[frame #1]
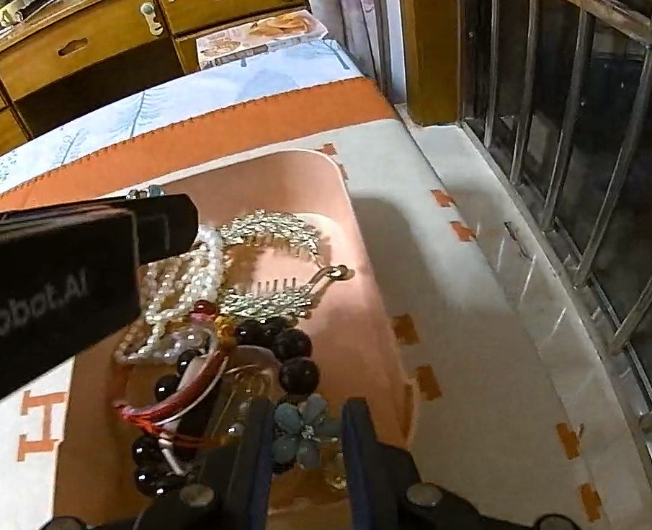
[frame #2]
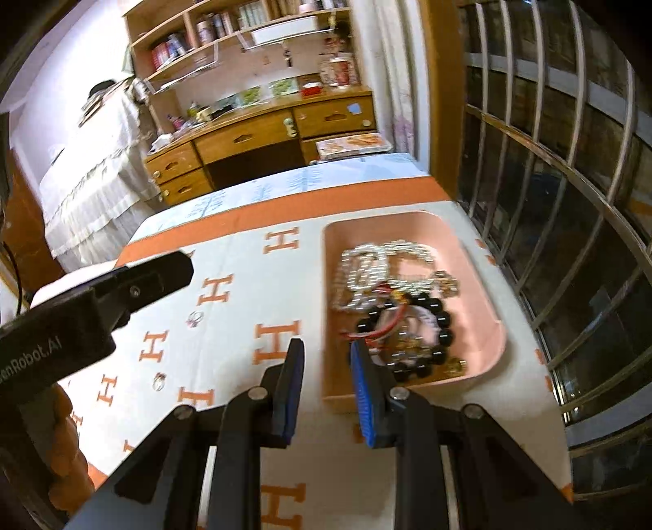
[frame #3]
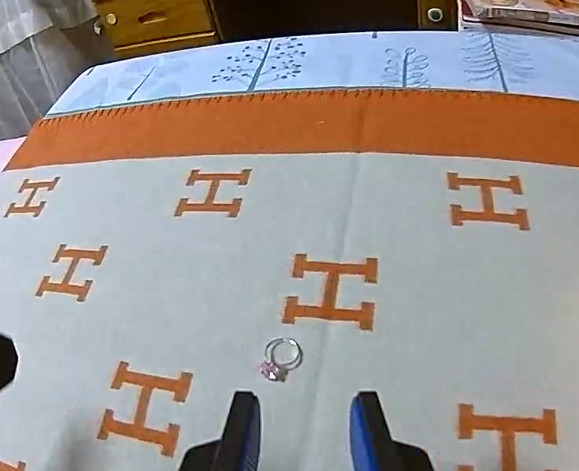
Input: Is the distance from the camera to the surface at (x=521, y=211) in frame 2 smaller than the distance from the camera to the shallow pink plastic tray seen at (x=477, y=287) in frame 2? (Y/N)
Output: N
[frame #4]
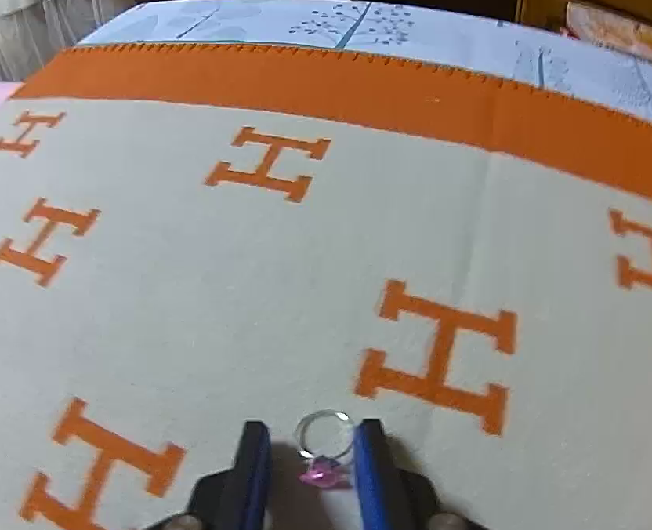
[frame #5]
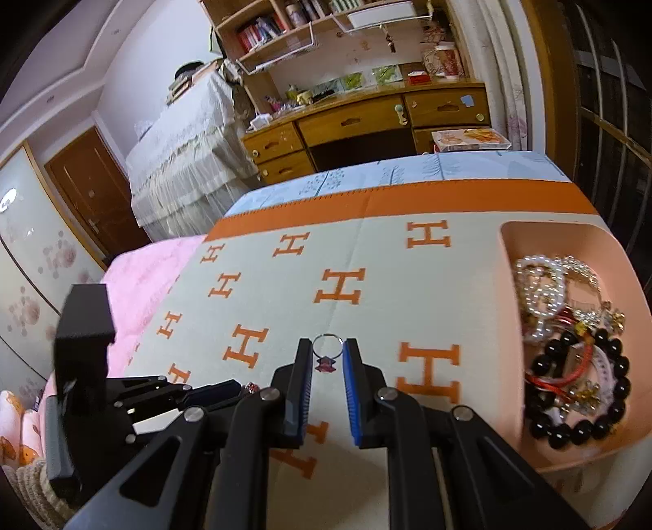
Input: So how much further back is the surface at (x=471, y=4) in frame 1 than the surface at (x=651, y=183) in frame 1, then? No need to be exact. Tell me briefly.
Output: It's 31 centimetres deeper.
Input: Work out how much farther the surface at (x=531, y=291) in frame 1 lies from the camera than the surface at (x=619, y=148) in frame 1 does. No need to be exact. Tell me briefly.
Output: 20 centimetres, approximately.
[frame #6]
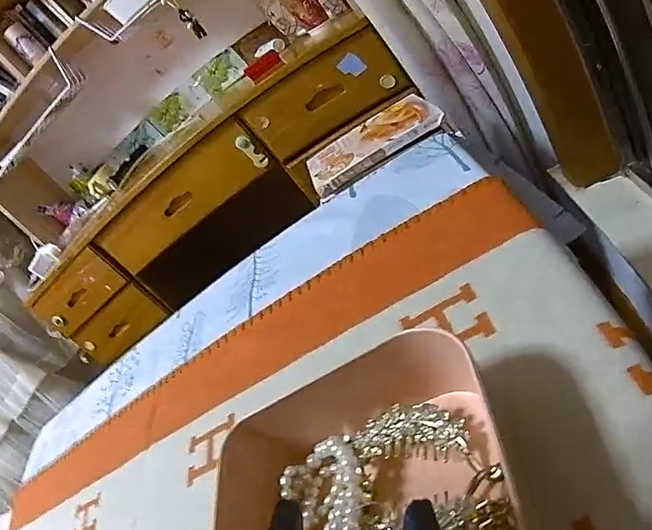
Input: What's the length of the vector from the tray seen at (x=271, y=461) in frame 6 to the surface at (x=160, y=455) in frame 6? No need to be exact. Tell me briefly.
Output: approx 16 centimetres
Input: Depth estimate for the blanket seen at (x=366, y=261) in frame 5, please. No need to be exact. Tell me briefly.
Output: 25 centimetres, roughly.
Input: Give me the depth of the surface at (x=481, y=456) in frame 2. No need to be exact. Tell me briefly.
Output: 4 centimetres from the camera.
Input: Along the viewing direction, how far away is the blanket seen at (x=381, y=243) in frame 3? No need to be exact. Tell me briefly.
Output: The blanket seen at (x=381, y=243) in frame 3 sits about 26 centimetres away.
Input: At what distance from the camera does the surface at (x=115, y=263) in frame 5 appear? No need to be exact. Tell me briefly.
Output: 139 centimetres, roughly.
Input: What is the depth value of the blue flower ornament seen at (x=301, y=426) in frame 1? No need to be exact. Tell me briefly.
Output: Close to 12 centimetres.
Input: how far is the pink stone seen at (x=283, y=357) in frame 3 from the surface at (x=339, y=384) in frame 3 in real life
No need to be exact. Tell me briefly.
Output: roughly 3 centimetres
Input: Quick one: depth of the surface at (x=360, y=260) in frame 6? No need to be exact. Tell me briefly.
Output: 36 centimetres from the camera.
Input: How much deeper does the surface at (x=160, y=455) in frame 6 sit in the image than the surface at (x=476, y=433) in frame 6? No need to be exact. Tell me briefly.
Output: Close to 15 centimetres.
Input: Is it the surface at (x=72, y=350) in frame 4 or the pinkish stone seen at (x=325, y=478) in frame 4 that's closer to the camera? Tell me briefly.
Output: Should be the pinkish stone seen at (x=325, y=478) in frame 4.
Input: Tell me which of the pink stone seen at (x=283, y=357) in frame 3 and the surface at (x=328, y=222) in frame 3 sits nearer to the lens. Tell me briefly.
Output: the pink stone seen at (x=283, y=357) in frame 3
